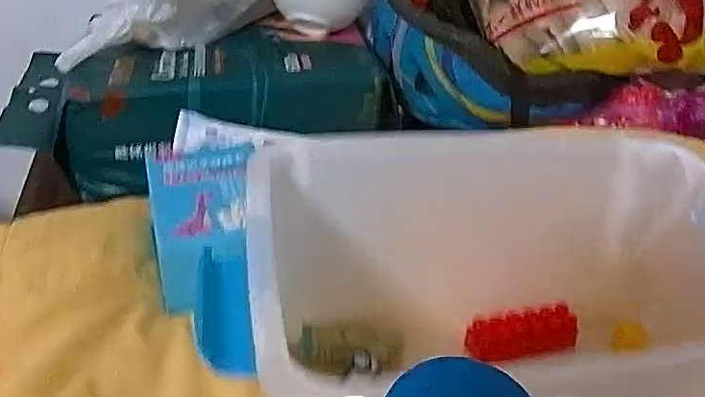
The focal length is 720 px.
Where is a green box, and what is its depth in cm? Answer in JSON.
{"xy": [229, 91], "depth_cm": 53.0}
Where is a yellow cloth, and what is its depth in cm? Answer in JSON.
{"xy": [75, 360], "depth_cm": 38.6}
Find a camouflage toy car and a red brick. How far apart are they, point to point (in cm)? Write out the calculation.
Camouflage toy car: at (346, 343), depth ≈ 43.3 cm
Red brick: at (519, 329), depth ≈ 46.7 cm
Offset across the image ≈ 10.9 cm
Depth offset = 46.7 - 43.3 = 3.4 cm
Straight-line distance = √(offset across the image² + depth offset²) = √(10.9² + 3.4²) = 11.4 cm
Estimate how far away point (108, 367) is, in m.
0.395
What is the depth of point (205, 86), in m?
0.525
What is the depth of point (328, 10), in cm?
59.5
